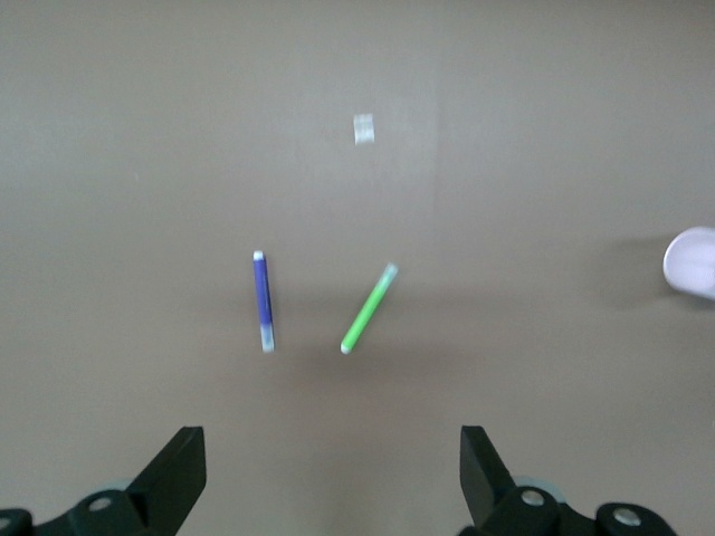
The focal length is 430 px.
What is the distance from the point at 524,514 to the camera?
9.8cm

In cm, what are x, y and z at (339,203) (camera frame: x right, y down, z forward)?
(-2.8, -8.9, 55.6)

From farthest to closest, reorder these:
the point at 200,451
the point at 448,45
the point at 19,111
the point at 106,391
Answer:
the point at 106,391
the point at 19,111
the point at 448,45
the point at 200,451

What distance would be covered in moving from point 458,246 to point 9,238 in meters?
0.61

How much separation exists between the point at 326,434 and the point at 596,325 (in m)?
0.40

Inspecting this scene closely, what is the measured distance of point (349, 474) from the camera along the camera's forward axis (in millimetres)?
623

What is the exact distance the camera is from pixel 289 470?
627 millimetres

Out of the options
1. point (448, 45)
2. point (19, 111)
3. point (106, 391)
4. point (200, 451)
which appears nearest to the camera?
point (200, 451)

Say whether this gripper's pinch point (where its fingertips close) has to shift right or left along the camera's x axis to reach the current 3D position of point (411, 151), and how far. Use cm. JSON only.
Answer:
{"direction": "right", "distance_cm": 7.4}

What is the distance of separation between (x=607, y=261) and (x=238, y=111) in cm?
50.7

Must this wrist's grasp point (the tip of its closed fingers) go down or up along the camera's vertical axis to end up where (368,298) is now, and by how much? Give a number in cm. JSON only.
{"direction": "up", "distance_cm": 2.8}

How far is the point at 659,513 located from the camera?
0.61 metres

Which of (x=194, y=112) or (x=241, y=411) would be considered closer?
(x=194, y=112)

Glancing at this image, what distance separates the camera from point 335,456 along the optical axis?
61.9 centimetres

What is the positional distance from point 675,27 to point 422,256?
0.39m

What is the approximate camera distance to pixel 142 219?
1.880ft

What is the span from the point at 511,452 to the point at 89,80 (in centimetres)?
74.8

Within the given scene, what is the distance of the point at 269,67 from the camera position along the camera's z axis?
0.53 m

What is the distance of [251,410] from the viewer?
2.014 ft

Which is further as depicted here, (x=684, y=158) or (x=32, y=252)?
(x=32, y=252)

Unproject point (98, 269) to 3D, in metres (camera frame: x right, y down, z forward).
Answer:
(-0.359, -0.004, 0.589)

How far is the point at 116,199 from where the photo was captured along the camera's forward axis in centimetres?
57.0

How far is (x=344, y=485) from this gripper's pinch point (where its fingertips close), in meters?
0.53

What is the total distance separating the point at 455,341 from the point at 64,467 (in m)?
0.61

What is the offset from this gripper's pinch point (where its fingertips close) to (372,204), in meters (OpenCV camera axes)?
(0.025, -0.149, 0.391)

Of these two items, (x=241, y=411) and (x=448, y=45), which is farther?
(x=241, y=411)

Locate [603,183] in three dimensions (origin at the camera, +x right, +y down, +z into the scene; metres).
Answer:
(0.303, -0.111, 0.536)
